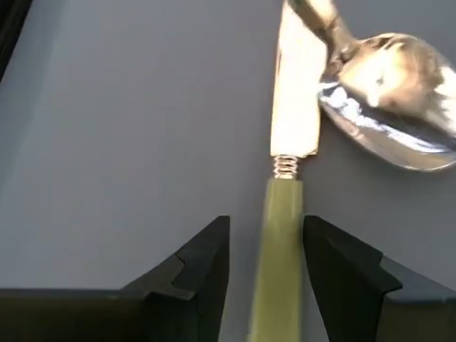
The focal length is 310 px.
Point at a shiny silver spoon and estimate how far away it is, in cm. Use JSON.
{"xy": [398, 99], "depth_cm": 9.8}
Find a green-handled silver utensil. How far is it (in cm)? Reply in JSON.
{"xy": [301, 50], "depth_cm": 11.4}
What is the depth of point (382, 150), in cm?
10.1
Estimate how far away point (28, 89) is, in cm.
13.8
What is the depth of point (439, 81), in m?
0.095
